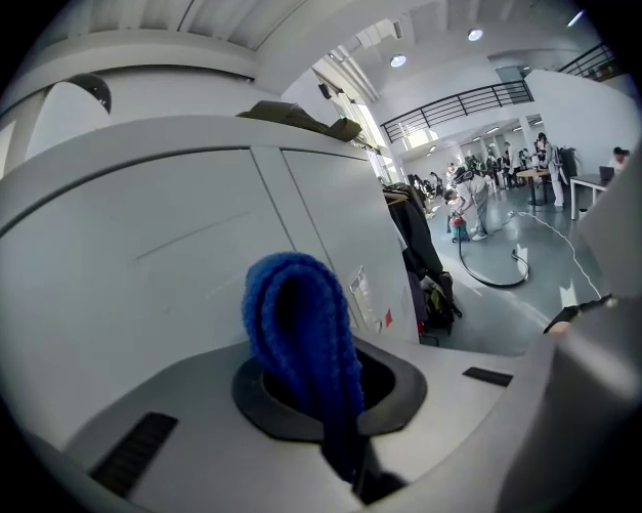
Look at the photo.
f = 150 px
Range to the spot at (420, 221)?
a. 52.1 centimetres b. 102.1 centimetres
b.
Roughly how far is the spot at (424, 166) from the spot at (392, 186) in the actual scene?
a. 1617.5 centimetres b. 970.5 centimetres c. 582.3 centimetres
c.
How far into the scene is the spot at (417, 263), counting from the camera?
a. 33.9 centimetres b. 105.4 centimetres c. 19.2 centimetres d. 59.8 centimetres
b.
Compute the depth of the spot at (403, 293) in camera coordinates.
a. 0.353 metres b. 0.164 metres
a.
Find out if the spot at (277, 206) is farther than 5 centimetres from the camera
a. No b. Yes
b.
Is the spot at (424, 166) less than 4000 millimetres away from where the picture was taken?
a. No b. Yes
a.
